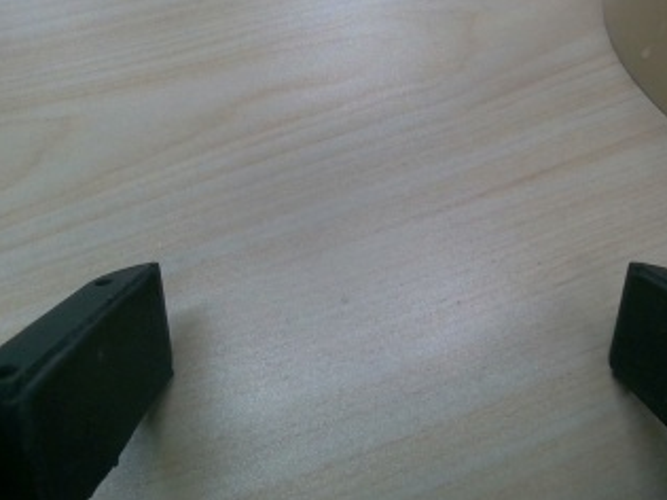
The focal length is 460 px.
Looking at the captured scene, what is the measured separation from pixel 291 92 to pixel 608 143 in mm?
112

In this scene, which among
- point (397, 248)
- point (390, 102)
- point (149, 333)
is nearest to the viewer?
point (149, 333)

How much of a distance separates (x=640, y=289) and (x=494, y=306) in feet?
0.154

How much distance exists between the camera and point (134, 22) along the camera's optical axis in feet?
0.597

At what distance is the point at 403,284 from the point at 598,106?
0.101 metres

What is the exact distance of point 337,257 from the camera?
0.450 feet

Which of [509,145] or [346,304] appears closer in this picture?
[346,304]

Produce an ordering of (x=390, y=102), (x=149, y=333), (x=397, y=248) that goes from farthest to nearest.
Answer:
(x=390, y=102) > (x=397, y=248) > (x=149, y=333)

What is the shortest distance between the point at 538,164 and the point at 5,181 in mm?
175

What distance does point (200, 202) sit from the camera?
146mm

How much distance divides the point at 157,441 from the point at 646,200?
16.0 cm

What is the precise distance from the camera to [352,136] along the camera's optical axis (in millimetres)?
156

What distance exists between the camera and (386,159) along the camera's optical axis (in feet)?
0.499

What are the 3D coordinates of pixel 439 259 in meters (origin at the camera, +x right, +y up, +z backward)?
(0.032, -0.003, -0.137)

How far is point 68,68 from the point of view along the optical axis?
17.1 centimetres

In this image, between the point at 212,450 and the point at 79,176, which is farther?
the point at 79,176

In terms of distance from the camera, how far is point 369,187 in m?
0.147

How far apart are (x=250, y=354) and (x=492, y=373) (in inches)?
2.57

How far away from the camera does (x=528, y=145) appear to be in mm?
154

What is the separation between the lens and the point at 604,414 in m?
0.117

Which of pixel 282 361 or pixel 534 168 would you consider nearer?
pixel 282 361

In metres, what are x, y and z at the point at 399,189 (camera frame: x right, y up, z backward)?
(0.021, 0.019, -0.147)

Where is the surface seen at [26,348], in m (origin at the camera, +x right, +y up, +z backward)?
(-0.042, -0.013, -0.063)
